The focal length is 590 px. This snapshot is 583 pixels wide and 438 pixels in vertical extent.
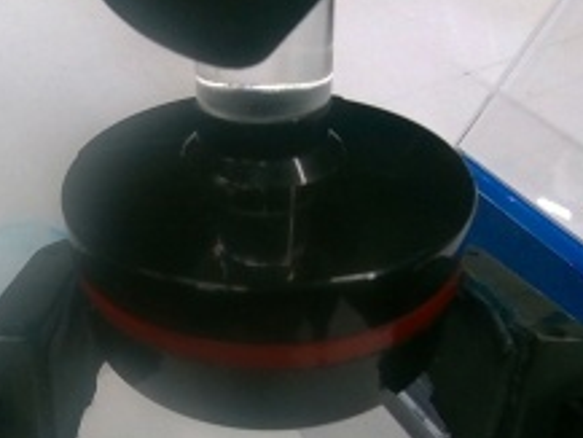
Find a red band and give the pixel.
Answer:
(267, 353)

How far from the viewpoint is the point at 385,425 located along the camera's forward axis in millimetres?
167

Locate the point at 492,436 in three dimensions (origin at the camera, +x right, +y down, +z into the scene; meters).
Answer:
(0.026, 0.029, 0.079)

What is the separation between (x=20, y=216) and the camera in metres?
0.203

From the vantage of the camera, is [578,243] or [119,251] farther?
[578,243]

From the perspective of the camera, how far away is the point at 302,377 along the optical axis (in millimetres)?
70

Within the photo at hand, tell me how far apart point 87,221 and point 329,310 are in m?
0.034

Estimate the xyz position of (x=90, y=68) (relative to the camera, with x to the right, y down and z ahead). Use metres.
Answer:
(-0.097, -0.073, 0.277)

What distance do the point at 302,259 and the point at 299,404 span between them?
0.062 feet

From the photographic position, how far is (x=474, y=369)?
0.084 metres

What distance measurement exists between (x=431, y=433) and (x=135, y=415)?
0.082 metres

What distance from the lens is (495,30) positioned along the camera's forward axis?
13.98 inches

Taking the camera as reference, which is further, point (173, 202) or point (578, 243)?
point (578, 243)

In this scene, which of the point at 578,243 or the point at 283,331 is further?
the point at 578,243

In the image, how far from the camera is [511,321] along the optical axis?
79 millimetres

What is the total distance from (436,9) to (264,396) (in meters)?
0.341

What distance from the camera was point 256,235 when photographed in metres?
0.072

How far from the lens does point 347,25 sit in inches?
13.37
